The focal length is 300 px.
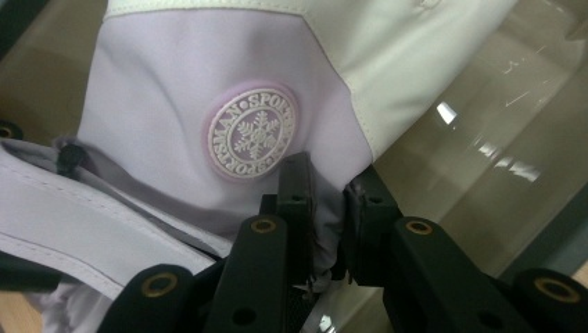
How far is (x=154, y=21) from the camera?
74 mm

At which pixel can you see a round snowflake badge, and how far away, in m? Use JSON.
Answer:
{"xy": [253, 131], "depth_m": 0.084}

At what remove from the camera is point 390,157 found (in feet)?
0.498

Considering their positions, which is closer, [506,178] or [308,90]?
[308,90]

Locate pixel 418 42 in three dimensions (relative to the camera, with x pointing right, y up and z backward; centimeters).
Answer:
(3.3, 3.3, -8.0)

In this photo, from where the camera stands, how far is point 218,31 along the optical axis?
2.89 inches

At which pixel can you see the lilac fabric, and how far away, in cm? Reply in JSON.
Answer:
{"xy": [160, 118], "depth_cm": 8.1}

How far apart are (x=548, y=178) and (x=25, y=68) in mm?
242

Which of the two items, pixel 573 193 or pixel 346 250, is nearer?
pixel 346 250

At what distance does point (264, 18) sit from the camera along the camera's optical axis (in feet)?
0.244

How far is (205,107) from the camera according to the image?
79mm

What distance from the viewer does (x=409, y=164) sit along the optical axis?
14.9 centimetres

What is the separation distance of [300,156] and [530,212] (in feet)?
0.385

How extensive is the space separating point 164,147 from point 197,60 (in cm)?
2.6

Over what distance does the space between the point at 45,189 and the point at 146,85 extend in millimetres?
38

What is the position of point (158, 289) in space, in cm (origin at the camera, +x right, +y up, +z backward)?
(-2.4, -2.2, -5.4)

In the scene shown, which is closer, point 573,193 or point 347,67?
point 347,67

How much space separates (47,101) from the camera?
0.147 metres

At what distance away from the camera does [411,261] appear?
6.2cm
